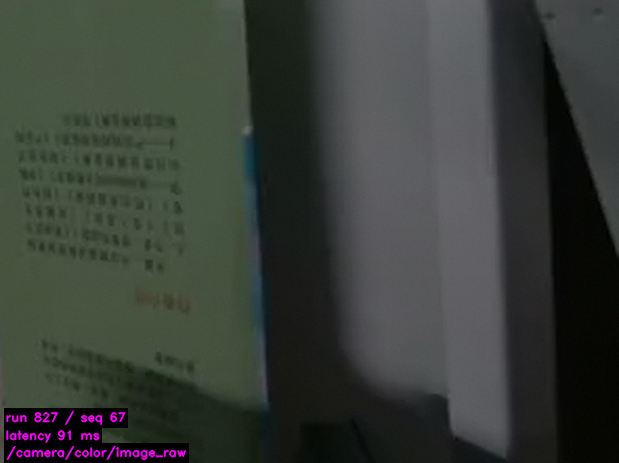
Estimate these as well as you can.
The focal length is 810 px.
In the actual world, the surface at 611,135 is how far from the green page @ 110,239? 10 cm
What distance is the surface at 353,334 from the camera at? 19 cm
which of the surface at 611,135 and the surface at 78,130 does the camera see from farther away the surface at 78,130
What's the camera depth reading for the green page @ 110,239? 18 cm
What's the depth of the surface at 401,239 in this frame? 17 cm
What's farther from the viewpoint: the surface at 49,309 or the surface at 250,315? the surface at 49,309
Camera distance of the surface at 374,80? 17 cm
